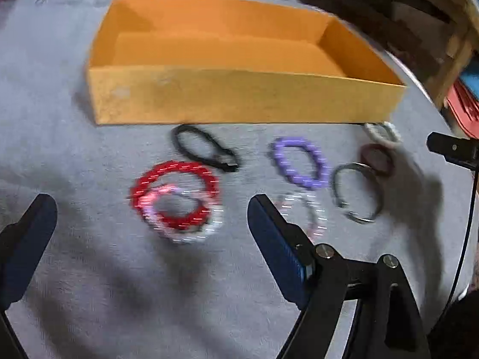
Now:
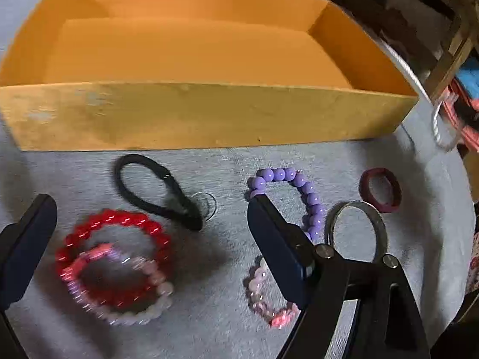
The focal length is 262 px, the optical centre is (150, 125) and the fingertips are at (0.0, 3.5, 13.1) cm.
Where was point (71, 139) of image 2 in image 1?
[140, 113]
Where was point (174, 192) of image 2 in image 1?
[217, 150]
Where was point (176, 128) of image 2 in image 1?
[218, 107]
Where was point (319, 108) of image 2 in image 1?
[325, 95]
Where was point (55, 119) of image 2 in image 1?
[131, 96]
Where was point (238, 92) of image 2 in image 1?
[263, 79]
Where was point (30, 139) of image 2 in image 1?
[108, 113]
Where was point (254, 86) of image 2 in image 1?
[275, 73]
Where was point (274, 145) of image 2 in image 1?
[289, 123]
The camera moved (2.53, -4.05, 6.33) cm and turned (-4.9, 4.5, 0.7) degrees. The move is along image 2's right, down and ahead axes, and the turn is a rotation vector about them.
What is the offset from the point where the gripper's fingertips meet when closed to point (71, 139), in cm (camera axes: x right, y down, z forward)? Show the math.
In image 1: (140, 113)
Lens distortion: small
With the camera's turn undone = (140, 113) rotated by (4.9, -4.5, -0.7) degrees = (119, 90)
Parallax in y = 90 - 139 = -49 px
Pixels from centre = 90 - 125 = -35 px
Depth = (focal length * move down - pixels from centre * move ahead) / parallax = (262 * (-4.05) - (-35) * 6.33) / (-49) = (-1061.1 - (-221.55)) / (-49) = -839.55 / (-49) = 17.1 cm
Right of the camera: about -5.3 cm
Down from the camera: about 1.0 cm
Offset = (right, down, depth) - fingertips = (-5.3, 1.0, 17.1) - (0.0, 3.5, 13.1) = (-5.3, -2.5, 4.0) cm
Is that point where the fingertips would close? no
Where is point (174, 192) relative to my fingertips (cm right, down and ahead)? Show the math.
In image 1: (217, 150)
Lens distortion: small
With the camera's turn undone = (217, 150) rotated by (4.9, -4.5, -0.7) degrees = (195, 127)
Parallax in y = 127 - 192 = -65 px
Pixels from centre = 127 - 125 = 2 px
Depth = (focal length * move down - pixels from centre * move ahead) / parallax = (262 * (-4.05) - 2 * 6.33) / (-65) = (-1061.1 - 12.66) / (-65) = -1073.76 / (-65) = 16.5 cm
Right of the camera = (x - centre x) * depth / focal length = (174 - 150) * 16.5 / 262 = 1.5 cm
Down from the camera = (y - centre y) * depth / focal length = (192 - 125) * 16.5 / 262 = 4.2 cm
Offset = (right, down, depth) - fingertips = (1.5, 4.2, 16.5) - (0.0, 3.5, 13.1) = (1.5, 0.7, 3.4) cm
Is that point where the fingertips would close? no
